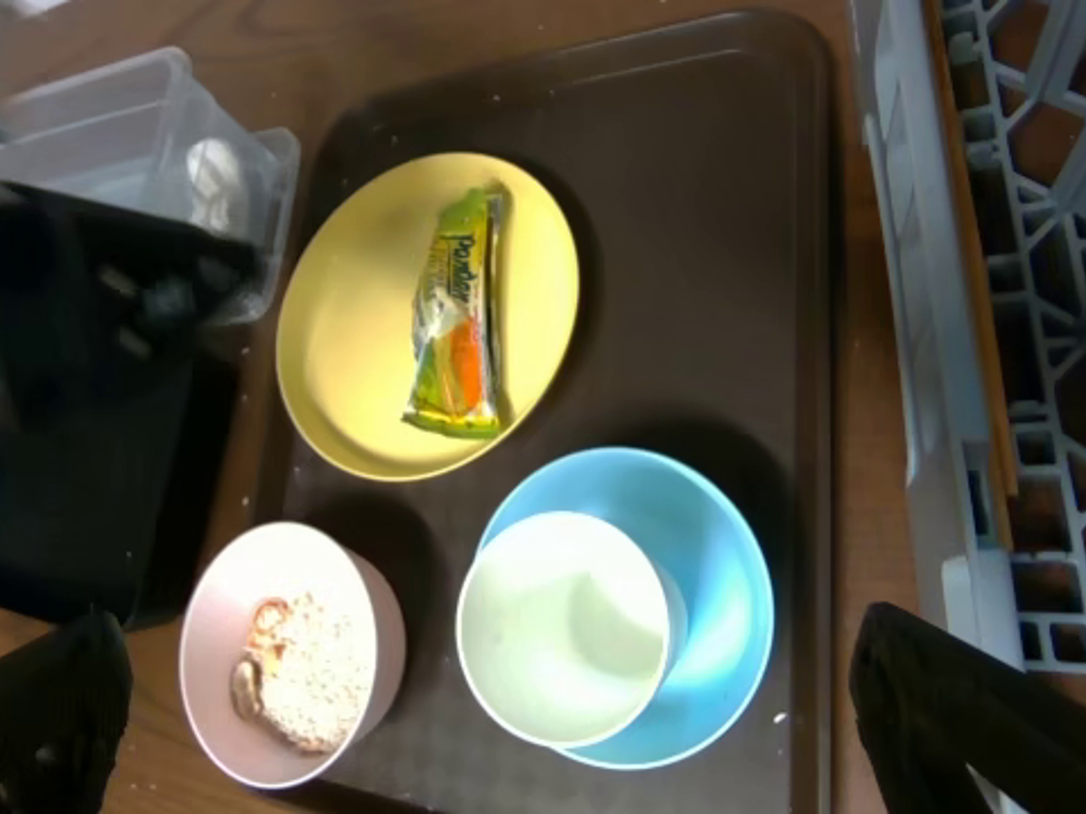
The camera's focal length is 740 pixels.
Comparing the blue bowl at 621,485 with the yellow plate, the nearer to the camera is the blue bowl.
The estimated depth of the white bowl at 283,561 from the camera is 38 cm.
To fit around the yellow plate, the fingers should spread 18 cm.
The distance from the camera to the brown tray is 37 cm.
